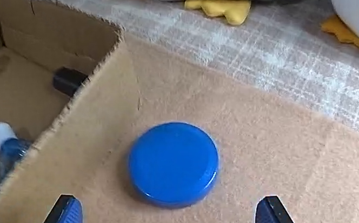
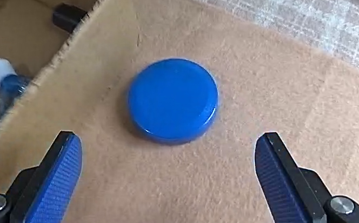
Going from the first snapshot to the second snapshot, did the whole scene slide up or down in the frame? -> up
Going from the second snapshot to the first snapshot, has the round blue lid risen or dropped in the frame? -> dropped
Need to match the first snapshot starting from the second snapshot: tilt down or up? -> up
